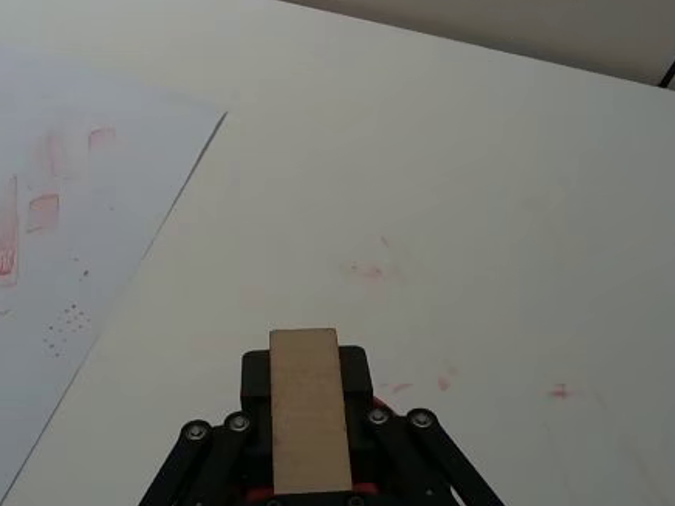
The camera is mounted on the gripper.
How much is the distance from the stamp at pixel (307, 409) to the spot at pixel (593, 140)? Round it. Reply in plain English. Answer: Somewhere around 9 inches.
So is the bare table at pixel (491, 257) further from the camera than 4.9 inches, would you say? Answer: Yes
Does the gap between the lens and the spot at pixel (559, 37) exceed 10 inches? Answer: Yes
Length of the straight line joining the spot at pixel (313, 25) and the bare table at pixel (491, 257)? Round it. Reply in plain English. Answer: Close to 7 inches.
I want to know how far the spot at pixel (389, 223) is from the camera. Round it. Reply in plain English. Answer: 11 inches, roughly.
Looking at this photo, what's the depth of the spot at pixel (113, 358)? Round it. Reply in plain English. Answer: That's 9 inches.
